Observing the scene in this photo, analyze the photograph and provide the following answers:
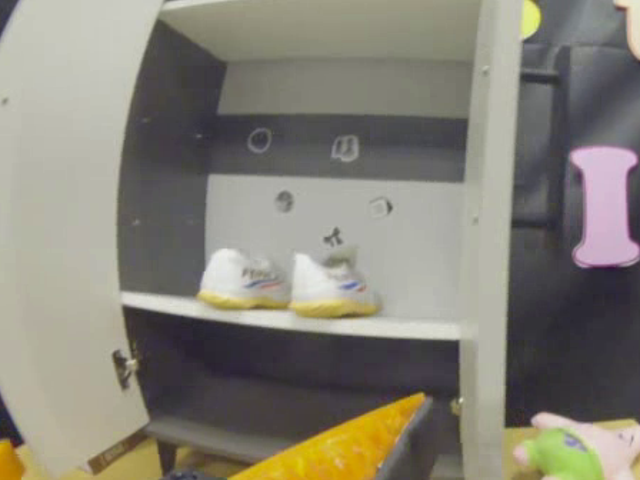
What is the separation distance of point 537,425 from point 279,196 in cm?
63.6

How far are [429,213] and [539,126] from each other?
0.368m

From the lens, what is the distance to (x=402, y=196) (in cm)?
74.9

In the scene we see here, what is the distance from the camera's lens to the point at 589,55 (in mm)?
804

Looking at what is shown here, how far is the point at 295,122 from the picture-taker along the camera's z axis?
0.804m

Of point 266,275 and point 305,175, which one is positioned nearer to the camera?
point 266,275

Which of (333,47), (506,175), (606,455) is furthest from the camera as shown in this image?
(333,47)

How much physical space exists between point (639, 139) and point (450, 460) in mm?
815

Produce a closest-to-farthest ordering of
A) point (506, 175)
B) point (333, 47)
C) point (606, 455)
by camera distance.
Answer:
point (506, 175)
point (606, 455)
point (333, 47)

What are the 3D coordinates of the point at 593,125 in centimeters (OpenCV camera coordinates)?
(56.1, -28.6, 81.1)

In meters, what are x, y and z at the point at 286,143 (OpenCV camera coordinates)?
(-0.069, -0.187, 0.810)

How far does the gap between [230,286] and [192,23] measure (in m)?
0.443

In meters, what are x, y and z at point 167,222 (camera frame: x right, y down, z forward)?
(-0.263, -0.029, 0.737)

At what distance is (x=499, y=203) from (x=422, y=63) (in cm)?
61.6

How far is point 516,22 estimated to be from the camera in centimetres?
19.9

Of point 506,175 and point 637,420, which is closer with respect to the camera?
point 506,175

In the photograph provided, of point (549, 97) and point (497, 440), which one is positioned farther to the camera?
point (549, 97)

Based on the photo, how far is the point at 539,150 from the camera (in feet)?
2.792

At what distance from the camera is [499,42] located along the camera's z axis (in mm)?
203

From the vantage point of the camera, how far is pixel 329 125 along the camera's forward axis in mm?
783

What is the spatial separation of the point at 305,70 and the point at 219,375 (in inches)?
24.79

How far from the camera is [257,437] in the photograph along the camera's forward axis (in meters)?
0.590

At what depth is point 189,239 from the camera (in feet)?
2.658
